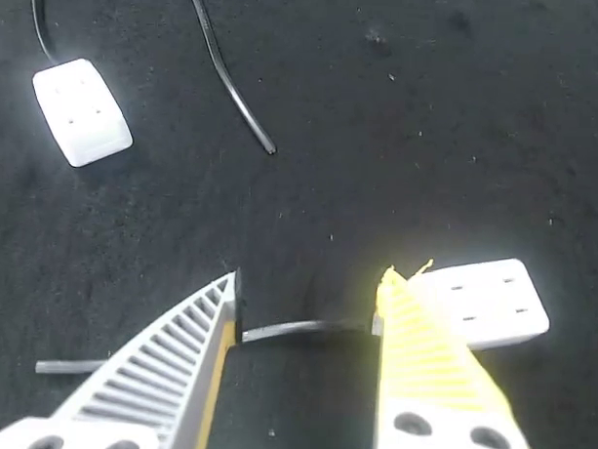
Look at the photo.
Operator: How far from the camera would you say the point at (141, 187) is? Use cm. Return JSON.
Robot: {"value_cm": 20.2}
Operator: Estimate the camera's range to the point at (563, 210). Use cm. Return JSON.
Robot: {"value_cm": 21.7}
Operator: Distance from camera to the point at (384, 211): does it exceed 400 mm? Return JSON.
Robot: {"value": false}
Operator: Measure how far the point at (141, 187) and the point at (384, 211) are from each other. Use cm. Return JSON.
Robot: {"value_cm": 11.3}
